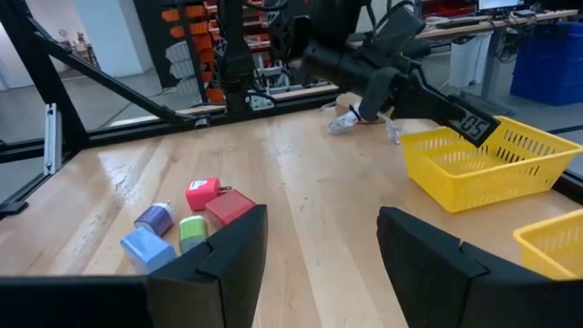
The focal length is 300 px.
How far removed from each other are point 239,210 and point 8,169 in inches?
23.63

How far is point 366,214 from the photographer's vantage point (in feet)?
1.124

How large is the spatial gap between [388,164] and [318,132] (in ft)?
0.583

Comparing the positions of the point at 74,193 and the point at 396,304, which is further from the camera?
the point at 74,193

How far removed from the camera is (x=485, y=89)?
281.9 cm

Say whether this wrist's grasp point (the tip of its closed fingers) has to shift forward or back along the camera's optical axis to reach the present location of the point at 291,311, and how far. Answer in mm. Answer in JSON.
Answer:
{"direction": "forward", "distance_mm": 138}

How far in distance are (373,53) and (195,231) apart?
289mm

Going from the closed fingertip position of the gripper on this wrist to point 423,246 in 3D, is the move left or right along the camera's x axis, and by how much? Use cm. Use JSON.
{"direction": "right", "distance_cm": 2.2}

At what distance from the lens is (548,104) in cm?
257.3

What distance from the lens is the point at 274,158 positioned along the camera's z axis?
49.8 centimetres

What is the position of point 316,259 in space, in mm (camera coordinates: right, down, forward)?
(24, 94, 294)

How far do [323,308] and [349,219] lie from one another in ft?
0.386

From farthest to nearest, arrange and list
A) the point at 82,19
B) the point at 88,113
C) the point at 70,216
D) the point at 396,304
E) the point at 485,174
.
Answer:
the point at 82,19 > the point at 88,113 > the point at 70,216 > the point at 485,174 > the point at 396,304

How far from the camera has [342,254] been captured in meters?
0.295

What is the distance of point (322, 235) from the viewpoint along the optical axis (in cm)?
32.1

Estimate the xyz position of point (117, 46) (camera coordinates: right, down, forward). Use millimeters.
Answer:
(-2761, -1871, 4581)

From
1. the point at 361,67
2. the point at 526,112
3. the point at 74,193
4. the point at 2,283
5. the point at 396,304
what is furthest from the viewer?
the point at 526,112

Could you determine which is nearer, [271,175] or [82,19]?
[271,175]

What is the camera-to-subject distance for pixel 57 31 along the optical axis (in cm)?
434.9

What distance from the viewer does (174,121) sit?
2.161 ft

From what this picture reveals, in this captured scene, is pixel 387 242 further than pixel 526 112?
No

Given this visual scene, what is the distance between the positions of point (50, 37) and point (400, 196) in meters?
0.683

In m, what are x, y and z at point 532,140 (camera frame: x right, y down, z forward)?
(0.286, -0.029, 0.347)

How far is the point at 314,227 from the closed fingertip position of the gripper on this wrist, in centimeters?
23.2

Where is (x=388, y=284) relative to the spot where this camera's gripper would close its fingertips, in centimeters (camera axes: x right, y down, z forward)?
(7.4, 8.7, 14.9)

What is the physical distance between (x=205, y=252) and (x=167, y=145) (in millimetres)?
595

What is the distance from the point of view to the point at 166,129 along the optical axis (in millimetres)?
660
